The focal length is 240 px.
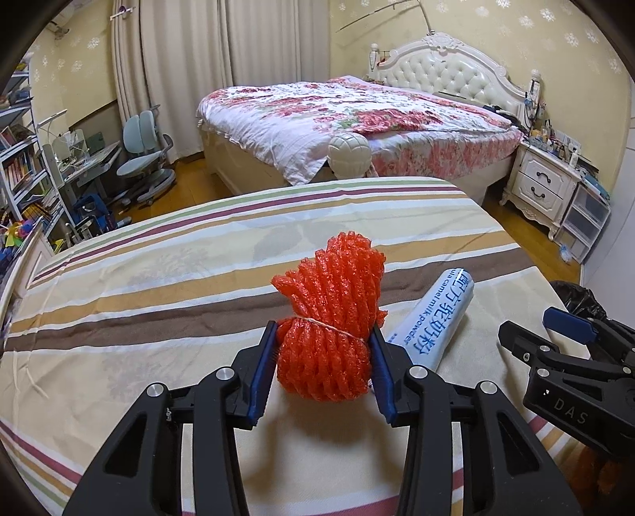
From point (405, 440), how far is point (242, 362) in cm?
9.6

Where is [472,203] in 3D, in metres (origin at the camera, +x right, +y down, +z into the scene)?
(0.205, -0.086, 0.275)

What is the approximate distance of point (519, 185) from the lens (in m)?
1.234

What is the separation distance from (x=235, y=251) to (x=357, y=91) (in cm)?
181.0

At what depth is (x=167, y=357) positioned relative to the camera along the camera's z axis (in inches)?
5.39

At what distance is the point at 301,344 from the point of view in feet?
0.308

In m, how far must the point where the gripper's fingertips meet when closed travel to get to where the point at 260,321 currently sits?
0.050

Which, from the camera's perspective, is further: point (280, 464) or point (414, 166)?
point (414, 166)

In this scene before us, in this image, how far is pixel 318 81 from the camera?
2.384m

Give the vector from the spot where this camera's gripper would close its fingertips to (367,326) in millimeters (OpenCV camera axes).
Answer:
(20, -10, -33)

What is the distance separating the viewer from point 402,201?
0.263 m

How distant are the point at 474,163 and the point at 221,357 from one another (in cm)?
114.6

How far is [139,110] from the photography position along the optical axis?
4.866ft

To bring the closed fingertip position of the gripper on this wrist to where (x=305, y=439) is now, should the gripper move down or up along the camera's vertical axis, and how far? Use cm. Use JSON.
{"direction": "down", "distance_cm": 5.6}

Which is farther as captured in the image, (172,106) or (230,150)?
(172,106)

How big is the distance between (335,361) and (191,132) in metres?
2.760

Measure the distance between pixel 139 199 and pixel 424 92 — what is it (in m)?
2.531

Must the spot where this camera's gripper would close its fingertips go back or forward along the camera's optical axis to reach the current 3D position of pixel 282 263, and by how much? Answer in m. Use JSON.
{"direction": "forward", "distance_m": 0.068}

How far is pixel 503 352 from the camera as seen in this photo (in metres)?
0.129

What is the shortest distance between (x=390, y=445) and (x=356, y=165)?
0.452 metres

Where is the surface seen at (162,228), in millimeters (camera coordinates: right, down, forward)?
(-193, -47, 250)

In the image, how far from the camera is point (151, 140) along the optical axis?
1.544 m

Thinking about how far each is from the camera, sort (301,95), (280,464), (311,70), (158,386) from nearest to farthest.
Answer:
(158,386) → (280,464) → (301,95) → (311,70)

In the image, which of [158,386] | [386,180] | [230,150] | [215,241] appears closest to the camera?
[158,386]

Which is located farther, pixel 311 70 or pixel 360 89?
pixel 311 70

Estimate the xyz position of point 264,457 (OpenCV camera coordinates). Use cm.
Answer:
(-2.9, 10.1, 9.7)

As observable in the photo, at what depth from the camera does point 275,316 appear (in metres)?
0.162
